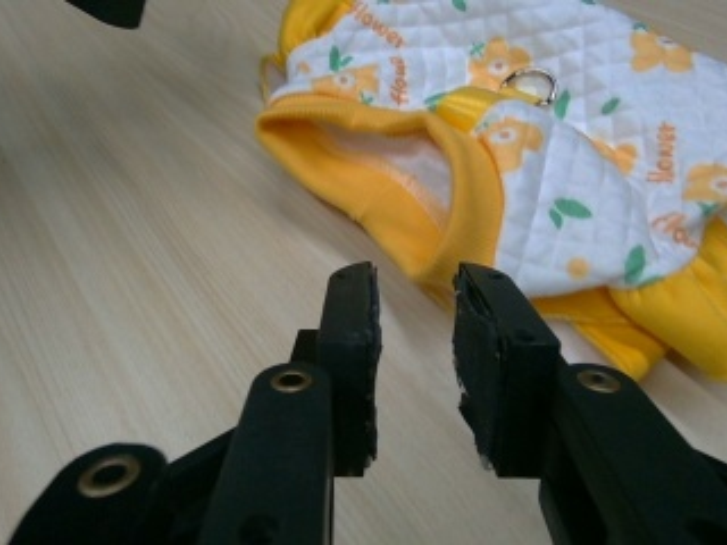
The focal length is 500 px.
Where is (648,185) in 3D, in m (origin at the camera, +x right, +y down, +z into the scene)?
(0.107, -0.033, 0.182)

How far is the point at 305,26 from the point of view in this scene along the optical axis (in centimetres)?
24.1

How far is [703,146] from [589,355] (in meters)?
0.091

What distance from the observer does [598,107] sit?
20.8 cm

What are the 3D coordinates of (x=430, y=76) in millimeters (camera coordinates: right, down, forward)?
(31, -91, 227)

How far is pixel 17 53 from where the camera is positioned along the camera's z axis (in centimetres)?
31.9

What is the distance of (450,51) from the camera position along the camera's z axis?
0.238 m

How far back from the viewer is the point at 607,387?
0.223ft

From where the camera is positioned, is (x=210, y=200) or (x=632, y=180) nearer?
(x=632, y=180)

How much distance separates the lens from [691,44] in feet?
0.864

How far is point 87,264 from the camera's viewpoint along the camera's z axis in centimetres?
22.1

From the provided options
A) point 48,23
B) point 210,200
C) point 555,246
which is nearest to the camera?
point 555,246

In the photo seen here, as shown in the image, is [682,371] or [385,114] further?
[385,114]

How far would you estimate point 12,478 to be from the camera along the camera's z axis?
0.173m

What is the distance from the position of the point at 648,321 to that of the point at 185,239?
187mm

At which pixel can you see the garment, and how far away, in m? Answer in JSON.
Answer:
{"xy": [528, 148], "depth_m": 0.180}

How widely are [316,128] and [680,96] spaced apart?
0.148m

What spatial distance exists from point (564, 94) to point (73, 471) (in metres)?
0.227
